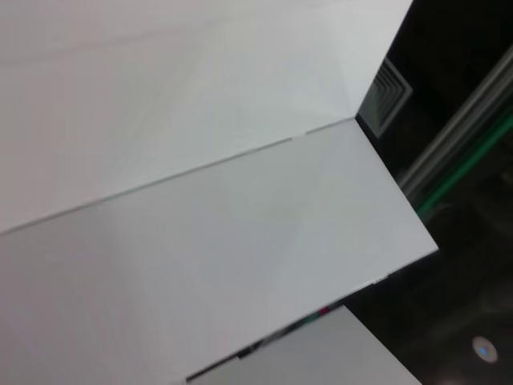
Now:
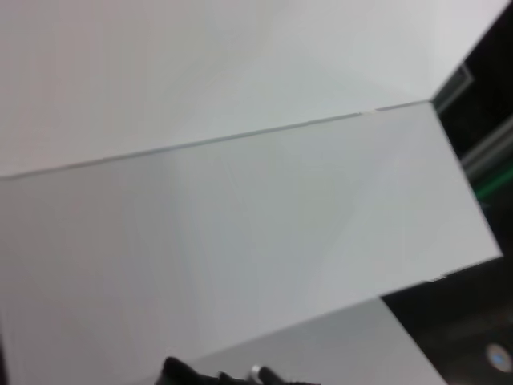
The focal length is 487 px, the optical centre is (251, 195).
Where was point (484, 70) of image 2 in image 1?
[420, 78]
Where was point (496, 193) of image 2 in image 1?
[451, 191]
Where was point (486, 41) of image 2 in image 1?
[417, 50]
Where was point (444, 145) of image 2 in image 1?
[372, 156]
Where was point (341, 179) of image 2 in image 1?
[279, 201]
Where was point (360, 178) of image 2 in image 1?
[297, 198]
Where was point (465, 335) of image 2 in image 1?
[449, 332]
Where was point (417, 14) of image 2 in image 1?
[318, 45]
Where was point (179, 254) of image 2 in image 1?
[131, 296]
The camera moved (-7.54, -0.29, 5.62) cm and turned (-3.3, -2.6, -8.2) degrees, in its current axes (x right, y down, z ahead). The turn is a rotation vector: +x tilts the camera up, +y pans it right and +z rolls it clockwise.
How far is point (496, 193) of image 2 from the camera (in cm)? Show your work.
In image 1: (451, 191)
Lens distortion: small
Corrected for the turn = (451, 191) rotated by (3.3, 2.6, 8.2) degrees = (478, 193)
Shift in x = 478 - 496 = -18 px
Pixels from centre = 478 - 251 = 227 px
Depth = (focal length × move right - pixels from centre × move ahead) / shift = (487 × (-7.54) - 227 × 5.62) / (-18) = (-3671.98 - 1275.74) / (-18) = -4947.72 / (-18) = 274.9 cm
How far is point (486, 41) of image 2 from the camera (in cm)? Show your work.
In image 1: (417, 50)
Lens distortion: small
Corrected for the turn = (417, 50) rotated by (3.3, 2.6, 8.2) degrees = (467, 44)
Shift in x = 467 - 486 = -19 px
Pixels from centre = 467 - 251 = 216 px
Depth = (focal length × move right - pixels from centre × move ahead) / shift = (487 × (-7.54) - 216 × 5.62) / (-19) = (-3671.98 - 1213.92) / (-19) = -4885.9 / (-19) = 257.2 cm
